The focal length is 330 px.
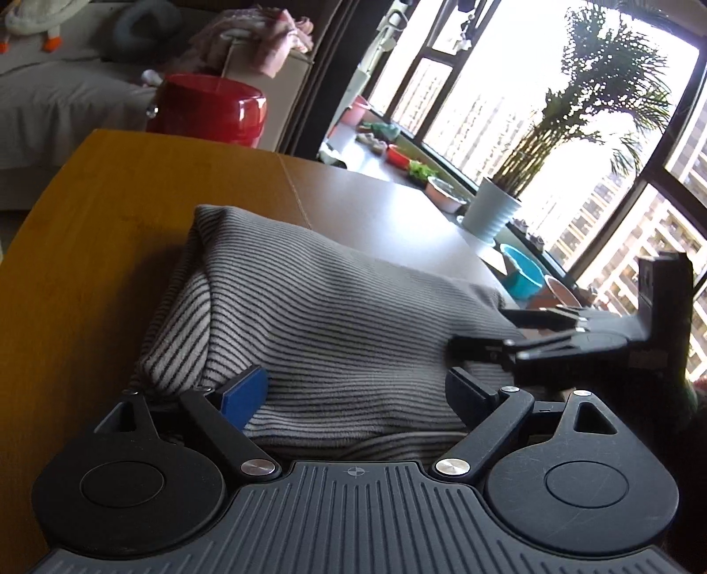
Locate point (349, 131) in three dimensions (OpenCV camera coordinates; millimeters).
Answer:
(-48, -1606, 3050)

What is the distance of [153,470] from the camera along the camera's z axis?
0.171 feet

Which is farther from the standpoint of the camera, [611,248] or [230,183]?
[611,248]

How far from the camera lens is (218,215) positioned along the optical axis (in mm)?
190

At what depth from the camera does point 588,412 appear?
0.074m

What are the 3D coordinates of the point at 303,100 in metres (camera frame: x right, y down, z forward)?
(-0.179, -0.668, 1.010)

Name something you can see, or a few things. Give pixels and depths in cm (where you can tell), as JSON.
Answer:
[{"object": "potted palm", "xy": [490, 216], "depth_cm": 186.5}, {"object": "striped grey-and-black garment", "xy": [336, 309]}, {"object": "wooden table", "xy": [89, 247], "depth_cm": 17.7}]

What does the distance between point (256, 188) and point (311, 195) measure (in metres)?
0.066

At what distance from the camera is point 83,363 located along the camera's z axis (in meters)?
0.127

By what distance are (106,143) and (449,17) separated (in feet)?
11.970

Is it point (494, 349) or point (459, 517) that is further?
point (494, 349)

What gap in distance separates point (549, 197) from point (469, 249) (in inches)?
74.82

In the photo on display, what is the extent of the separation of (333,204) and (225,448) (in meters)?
0.337

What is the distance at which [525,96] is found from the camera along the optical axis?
1987 millimetres

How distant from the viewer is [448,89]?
8.527 ft

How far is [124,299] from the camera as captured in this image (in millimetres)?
167

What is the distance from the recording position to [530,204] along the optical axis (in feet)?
6.593

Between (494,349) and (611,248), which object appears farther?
(611,248)
